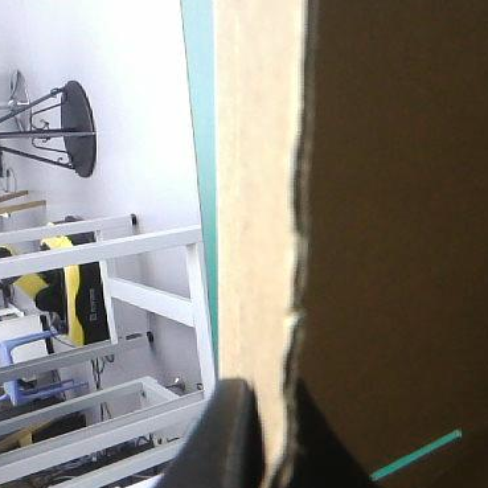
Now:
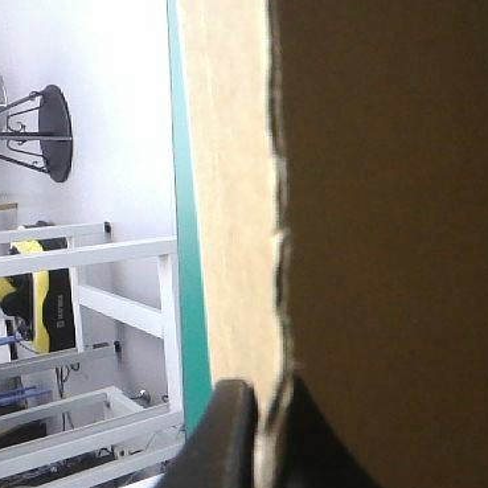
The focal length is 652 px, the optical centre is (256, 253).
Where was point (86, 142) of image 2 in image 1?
[109, 136]
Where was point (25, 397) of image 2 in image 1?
[64, 390]
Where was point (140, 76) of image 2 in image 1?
[159, 66]
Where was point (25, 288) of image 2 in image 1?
[58, 283]
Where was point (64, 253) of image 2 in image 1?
[92, 247]
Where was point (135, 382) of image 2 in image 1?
[169, 371]
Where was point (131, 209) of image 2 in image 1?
[156, 200]
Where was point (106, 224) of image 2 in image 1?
[132, 216]
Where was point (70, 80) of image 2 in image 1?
[91, 75]
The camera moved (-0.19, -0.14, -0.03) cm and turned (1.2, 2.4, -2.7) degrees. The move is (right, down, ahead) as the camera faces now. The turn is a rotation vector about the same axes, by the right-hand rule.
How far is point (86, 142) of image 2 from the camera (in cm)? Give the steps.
In image 1: (109, 136)
Lens distortion: small
With the camera's turn undone = (109, 136) rotated by (-1.2, -2.4, 2.7) degrees = (86, 141)
Shift in y = 141 − 142 = -1 px, too small to triangulate
Depth ≈ 318.5 cm
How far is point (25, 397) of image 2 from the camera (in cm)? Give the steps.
In image 1: (64, 390)
Lens distortion: small
With the camera's turn undone = (64, 390) rotated by (-1.2, -2.4, 2.7) degrees = (26, 396)
Shift in x = 26 − 25 = 1 px, too small to triangulate
Depth ≈ 359.2 cm
